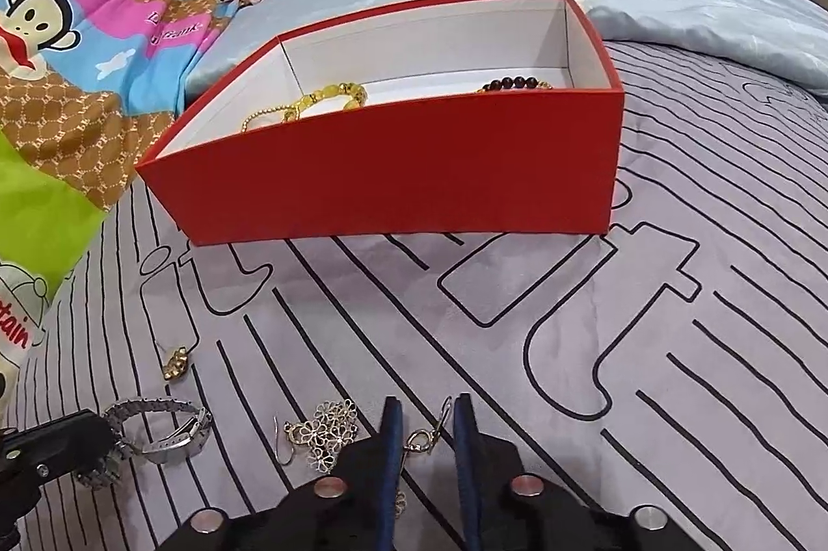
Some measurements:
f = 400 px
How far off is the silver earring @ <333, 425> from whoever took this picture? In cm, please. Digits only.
14

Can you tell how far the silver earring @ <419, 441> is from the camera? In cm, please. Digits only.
13

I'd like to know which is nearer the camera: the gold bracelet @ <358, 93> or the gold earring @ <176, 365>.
gold earring

